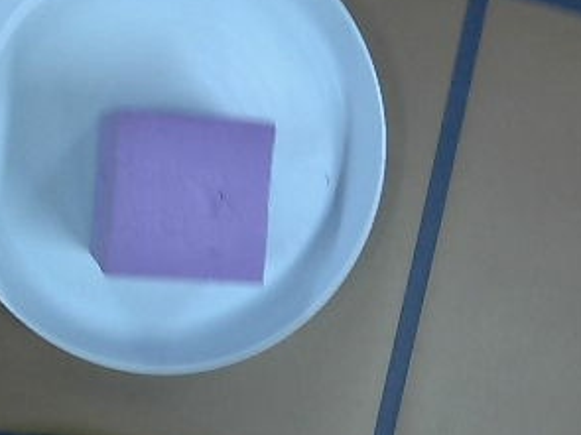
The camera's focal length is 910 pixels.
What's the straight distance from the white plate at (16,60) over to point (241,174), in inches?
4.1 inches.

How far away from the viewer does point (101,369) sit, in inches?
15.6 inches.

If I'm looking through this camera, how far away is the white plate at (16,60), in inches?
14.4 inches.

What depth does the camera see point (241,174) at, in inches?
13.9 inches.

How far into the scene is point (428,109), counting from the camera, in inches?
17.0 inches.

